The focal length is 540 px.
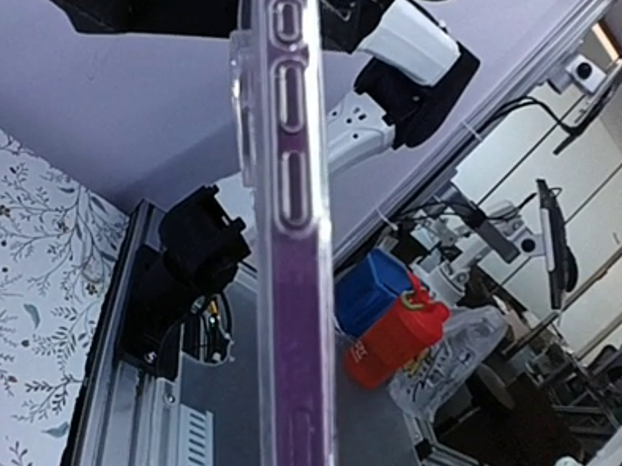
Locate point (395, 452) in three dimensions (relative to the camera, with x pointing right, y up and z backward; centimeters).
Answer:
(12.2, -31.4, -72.4)

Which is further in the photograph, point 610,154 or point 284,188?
point 610,154

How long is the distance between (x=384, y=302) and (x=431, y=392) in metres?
0.166

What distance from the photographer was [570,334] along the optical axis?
16.518ft

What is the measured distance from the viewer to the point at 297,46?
78 millimetres

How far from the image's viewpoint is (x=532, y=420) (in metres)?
2.519

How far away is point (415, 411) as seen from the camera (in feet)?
2.723

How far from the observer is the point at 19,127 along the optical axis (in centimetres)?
64.6

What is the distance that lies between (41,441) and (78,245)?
262mm

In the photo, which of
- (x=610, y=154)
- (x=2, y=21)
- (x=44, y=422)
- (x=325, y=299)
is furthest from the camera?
(x=610, y=154)

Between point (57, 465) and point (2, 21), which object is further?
point (2, 21)

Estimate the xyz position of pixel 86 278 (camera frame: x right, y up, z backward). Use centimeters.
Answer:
(-23.9, -4.9, -53.8)

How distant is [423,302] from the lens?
0.771 m

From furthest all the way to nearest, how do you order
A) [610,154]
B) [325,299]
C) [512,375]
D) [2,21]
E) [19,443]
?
[610,154], [512,375], [2,21], [19,443], [325,299]

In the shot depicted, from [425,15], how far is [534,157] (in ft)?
13.347

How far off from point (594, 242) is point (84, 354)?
5059 millimetres

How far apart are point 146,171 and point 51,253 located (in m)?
0.223

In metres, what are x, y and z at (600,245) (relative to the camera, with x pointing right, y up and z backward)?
(2.754, -0.120, -4.627)

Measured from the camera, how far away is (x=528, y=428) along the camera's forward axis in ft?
7.953

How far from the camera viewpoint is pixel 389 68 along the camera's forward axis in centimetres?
55.3

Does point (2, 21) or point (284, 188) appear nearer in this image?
point (284, 188)

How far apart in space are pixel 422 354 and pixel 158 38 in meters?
0.604

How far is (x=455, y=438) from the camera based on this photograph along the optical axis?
201.9cm
